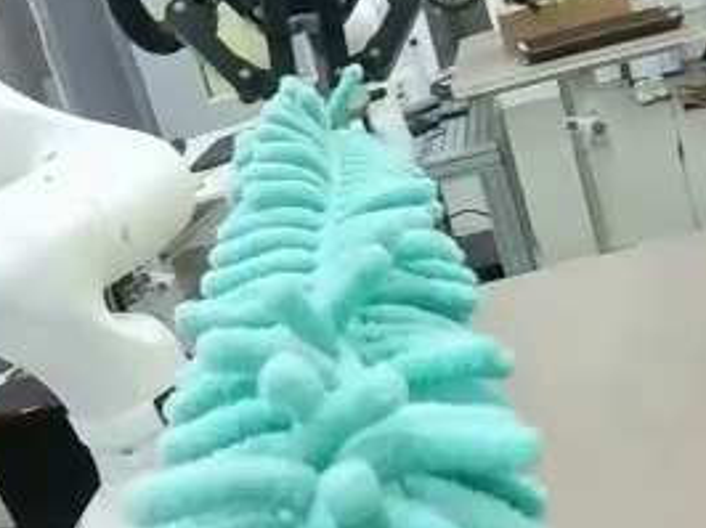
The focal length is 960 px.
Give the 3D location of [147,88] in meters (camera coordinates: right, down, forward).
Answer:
(-1.293, -1.086, 5.808)

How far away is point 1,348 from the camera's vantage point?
27.68 inches

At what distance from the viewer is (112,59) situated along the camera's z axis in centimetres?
561.7

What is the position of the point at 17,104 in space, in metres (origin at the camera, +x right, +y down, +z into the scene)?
(-0.281, -0.132, 0.758)

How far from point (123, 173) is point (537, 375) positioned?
369mm

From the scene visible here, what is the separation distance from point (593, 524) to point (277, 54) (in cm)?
31.4

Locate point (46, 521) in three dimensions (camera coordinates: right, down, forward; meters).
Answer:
(-0.795, 0.644, 2.301)

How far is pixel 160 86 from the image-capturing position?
19.173 feet

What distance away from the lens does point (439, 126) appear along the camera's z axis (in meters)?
2.515

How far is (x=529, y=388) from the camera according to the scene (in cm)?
71.1

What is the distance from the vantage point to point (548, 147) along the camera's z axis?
153.46 inches

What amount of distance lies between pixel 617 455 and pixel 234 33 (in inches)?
13.77

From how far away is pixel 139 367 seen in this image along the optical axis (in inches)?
29.71

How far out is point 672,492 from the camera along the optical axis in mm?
526

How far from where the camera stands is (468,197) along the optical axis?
260.4 cm
